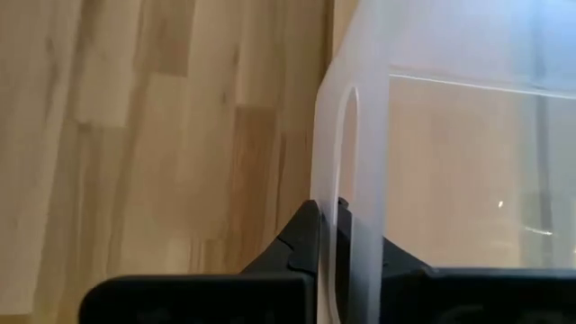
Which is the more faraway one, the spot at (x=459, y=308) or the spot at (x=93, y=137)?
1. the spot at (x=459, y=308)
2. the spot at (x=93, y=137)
2. the spot at (x=93, y=137)
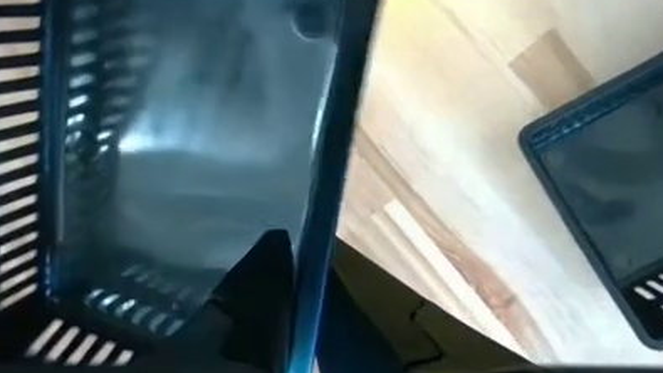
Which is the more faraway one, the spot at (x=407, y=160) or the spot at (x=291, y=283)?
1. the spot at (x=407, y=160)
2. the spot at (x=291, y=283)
1. the spot at (x=407, y=160)
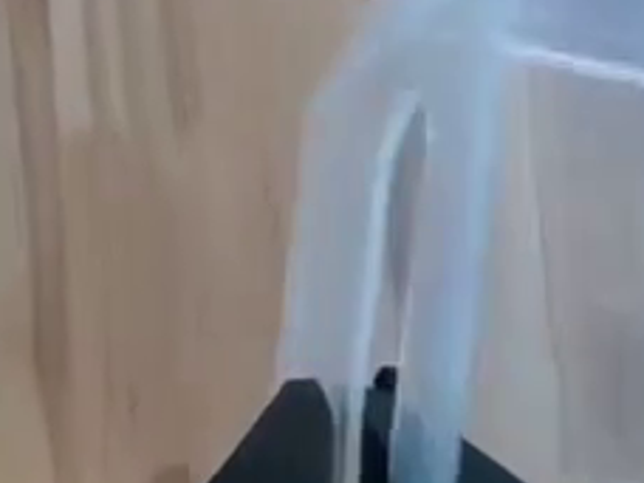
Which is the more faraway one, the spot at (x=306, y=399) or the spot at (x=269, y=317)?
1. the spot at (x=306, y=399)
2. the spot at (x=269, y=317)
2. the spot at (x=269, y=317)
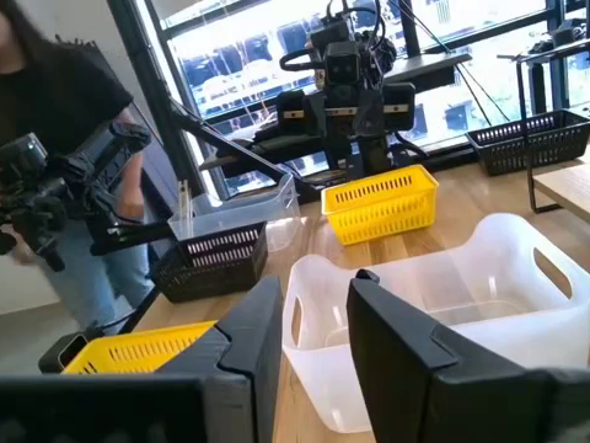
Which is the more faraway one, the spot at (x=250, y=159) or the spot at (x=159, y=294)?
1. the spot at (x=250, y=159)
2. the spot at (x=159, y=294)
1. the spot at (x=250, y=159)
